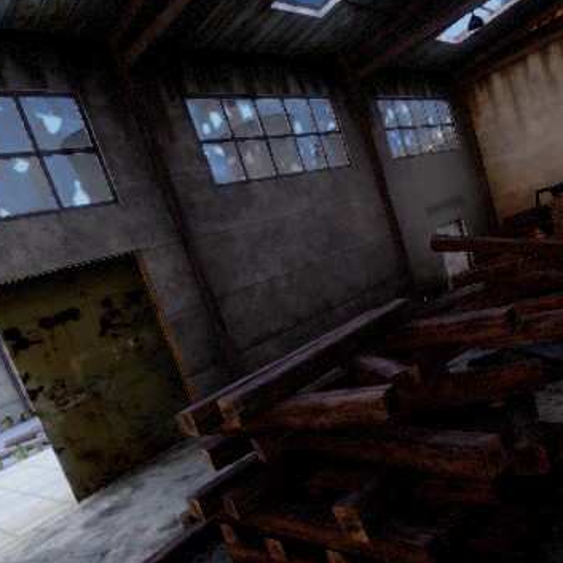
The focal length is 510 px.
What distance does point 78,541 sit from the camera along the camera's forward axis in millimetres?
6901

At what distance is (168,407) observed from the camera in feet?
33.4

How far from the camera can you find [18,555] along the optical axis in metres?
7.13

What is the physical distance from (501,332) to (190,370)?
726cm

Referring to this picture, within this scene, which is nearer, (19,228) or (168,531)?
(168,531)

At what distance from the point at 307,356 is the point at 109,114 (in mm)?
7912

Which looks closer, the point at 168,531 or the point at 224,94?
the point at 168,531

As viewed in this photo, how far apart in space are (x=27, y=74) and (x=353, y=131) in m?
9.42

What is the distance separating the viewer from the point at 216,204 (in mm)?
11970

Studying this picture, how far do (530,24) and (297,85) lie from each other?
1107cm

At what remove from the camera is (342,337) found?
16.3 feet

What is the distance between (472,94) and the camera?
22.2m

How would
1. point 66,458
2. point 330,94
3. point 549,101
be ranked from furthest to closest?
point 549,101
point 330,94
point 66,458

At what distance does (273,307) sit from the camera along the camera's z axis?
1249 cm

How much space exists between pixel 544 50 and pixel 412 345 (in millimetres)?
19339

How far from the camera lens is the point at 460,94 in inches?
883

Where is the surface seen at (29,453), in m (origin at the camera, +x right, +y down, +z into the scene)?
(-7.44, 5.17, 14.92)

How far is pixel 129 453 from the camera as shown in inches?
370

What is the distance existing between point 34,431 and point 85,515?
1055 cm

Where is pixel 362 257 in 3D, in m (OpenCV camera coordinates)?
(2.47, -0.62, 15.45)

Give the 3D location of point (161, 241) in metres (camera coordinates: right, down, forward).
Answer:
(-2.40, -0.72, 10.76)

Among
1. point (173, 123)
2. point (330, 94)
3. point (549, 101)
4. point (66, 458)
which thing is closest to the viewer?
point (66, 458)

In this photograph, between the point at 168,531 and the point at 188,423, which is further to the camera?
the point at 168,531
